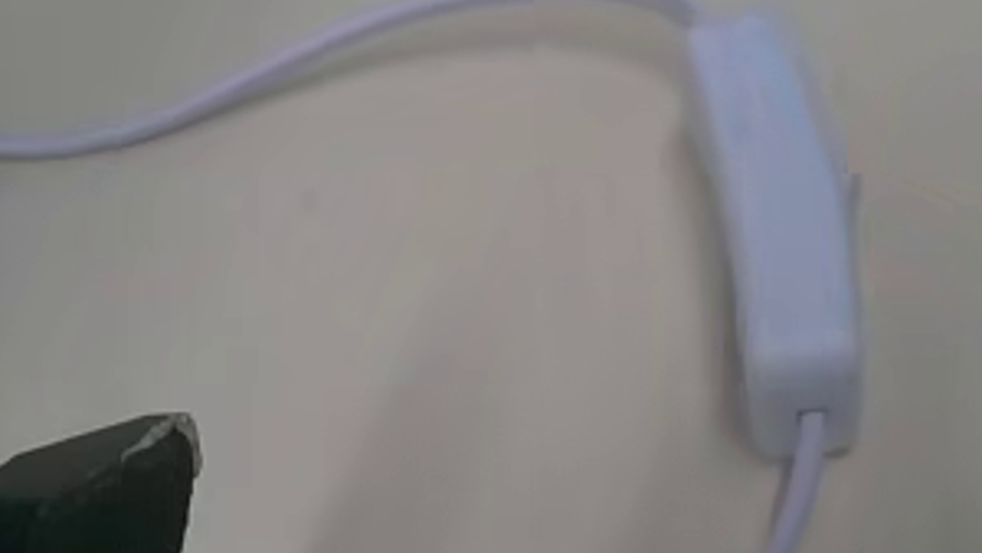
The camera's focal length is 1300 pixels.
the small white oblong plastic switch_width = 0.6 inches
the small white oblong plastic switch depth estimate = 6.7 inches
